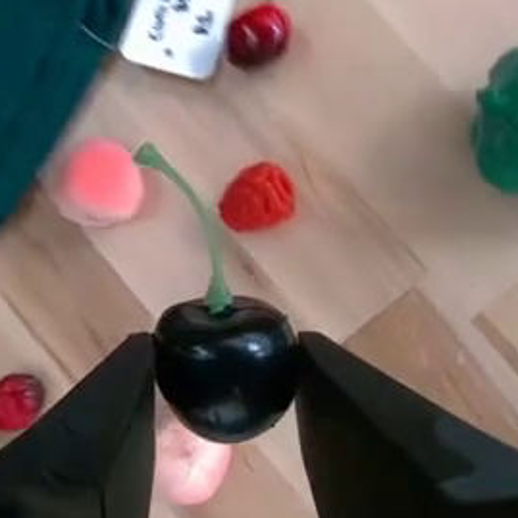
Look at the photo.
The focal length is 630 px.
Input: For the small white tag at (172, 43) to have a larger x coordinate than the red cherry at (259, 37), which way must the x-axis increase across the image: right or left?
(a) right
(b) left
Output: (b) left
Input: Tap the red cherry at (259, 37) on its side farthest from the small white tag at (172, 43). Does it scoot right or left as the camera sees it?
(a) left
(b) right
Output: (a) left
